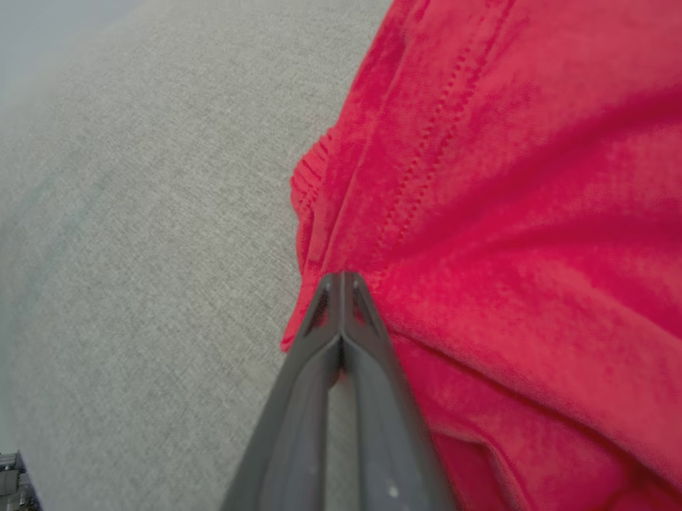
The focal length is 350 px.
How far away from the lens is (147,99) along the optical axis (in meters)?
0.216

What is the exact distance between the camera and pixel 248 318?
0.405ft

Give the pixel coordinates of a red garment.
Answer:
[548,213]

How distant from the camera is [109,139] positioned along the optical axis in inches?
7.99

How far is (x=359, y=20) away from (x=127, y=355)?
0.704ft

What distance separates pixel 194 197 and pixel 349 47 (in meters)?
0.118

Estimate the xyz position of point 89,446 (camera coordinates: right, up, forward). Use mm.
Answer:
(-90, -68, 119)

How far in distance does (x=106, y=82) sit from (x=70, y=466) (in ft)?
0.827

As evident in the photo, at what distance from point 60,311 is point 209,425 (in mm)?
98

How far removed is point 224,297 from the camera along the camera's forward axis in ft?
0.427

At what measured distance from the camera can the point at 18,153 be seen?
0.748ft

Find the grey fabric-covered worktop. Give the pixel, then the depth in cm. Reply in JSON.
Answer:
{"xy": [143, 213], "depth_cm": 16.4}

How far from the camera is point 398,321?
9.5 centimetres

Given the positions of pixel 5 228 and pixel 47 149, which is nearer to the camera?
pixel 5 228

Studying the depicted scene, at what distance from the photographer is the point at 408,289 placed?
0.320 ft

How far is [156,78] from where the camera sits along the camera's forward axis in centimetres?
22.9

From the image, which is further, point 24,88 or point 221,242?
point 24,88

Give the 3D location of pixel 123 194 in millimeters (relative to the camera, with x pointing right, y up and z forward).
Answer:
(-111, 31, 175)

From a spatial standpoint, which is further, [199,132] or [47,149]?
[47,149]
